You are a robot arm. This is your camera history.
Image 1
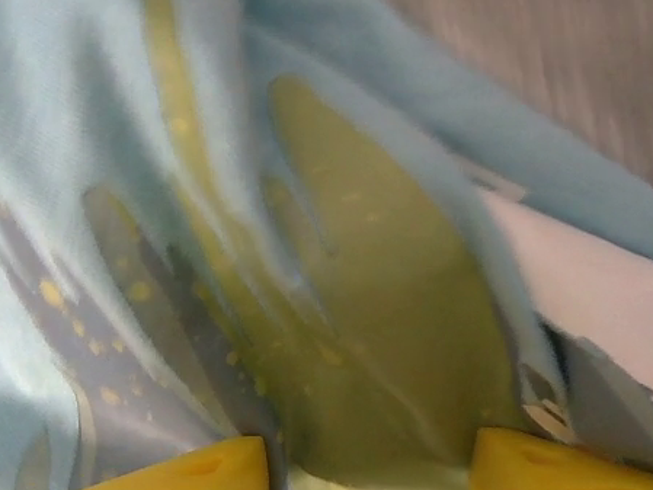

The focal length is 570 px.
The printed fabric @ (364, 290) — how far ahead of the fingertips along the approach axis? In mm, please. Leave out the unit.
7
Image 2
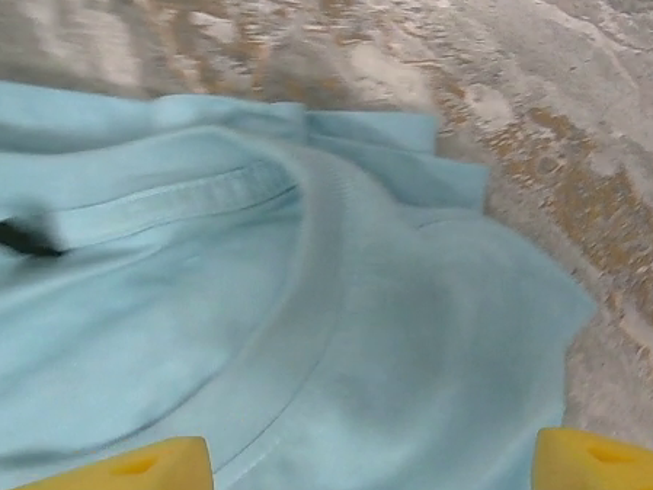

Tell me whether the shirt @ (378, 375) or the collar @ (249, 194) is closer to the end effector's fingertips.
shirt
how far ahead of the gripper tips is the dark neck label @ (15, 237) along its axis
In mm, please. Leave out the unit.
80
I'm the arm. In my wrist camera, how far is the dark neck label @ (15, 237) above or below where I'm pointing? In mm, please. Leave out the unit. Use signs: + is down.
-4
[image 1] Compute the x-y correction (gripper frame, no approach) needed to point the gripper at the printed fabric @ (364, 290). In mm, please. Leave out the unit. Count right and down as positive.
-1, -28
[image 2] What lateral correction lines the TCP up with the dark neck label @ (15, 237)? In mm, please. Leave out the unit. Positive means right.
-102
